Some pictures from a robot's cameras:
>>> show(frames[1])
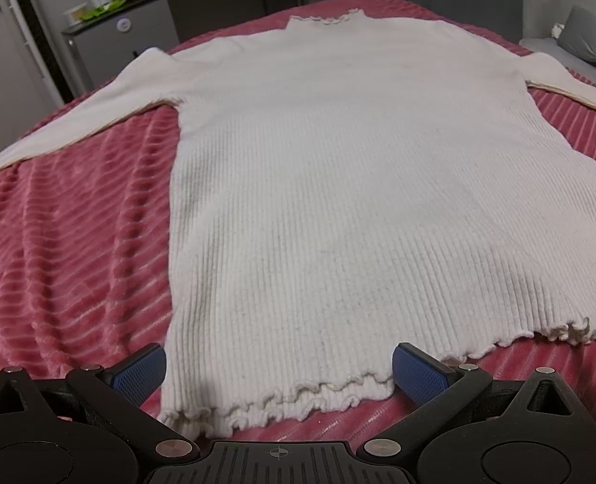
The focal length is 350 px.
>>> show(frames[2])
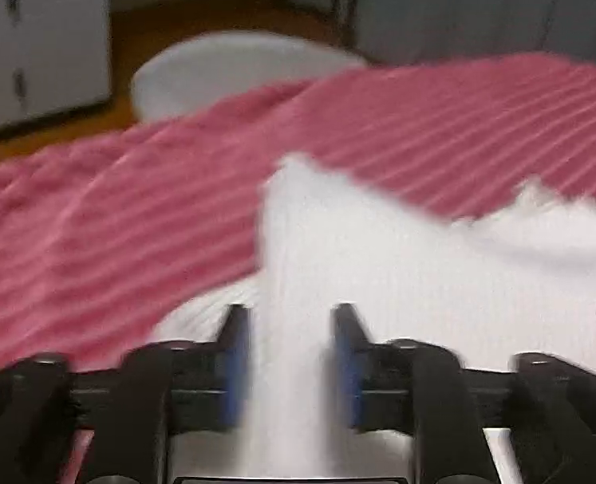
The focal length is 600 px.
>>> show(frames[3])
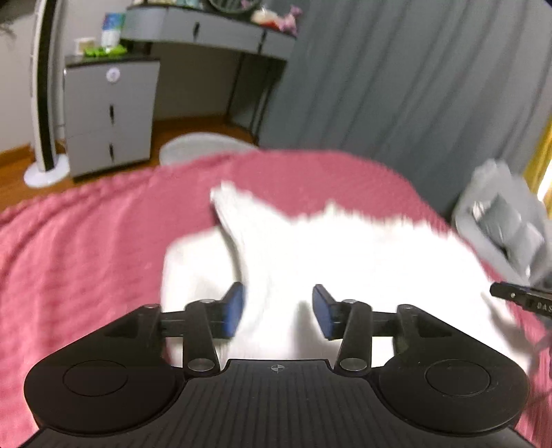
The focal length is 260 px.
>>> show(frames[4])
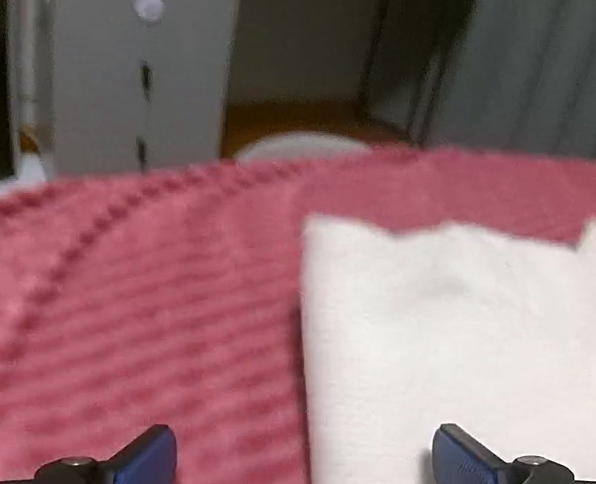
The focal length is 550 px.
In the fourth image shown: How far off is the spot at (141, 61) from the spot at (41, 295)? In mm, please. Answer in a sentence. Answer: Taking depth into account, the spot at (41, 295) and the spot at (141, 61) are 944mm apart.
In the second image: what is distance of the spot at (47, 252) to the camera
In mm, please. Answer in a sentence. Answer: The spot at (47, 252) has a depth from the camera of 219mm.
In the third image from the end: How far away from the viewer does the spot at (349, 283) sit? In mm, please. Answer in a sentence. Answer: The distance between the camera and the spot at (349, 283) comes out to 184mm.
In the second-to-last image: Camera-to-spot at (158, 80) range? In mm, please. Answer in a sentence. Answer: Along the camera's viewing axis, the spot at (158, 80) is 1126mm out.
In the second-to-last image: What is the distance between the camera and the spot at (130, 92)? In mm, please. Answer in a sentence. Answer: The distance between the camera and the spot at (130, 92) comes out to 767mm.
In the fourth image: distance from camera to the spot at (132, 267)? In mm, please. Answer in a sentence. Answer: In camera coordinates, the spot at (132, 267) has a depth of 237mm.
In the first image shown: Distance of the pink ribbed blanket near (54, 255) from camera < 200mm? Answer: No
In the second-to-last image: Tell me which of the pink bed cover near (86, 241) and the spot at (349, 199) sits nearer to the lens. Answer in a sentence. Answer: Between the pink bed cover near (86, 241) and the spot at (349, 199), the one closer to the camera is the pink bed cover near (86, 241).
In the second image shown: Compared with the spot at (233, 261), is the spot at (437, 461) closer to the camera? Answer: Yes
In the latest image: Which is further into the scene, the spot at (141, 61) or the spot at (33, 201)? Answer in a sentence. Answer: In terms of distance to the camera, between the spot at (141, 61) and the spot at (33, 201) the larger belongs to the spot at (141, 61).
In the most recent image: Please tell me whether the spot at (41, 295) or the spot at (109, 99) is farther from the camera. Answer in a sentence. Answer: Depth comparison of the spot at (41, 295) and the spot at (109, 99): the farther is the spot at (109, 99).
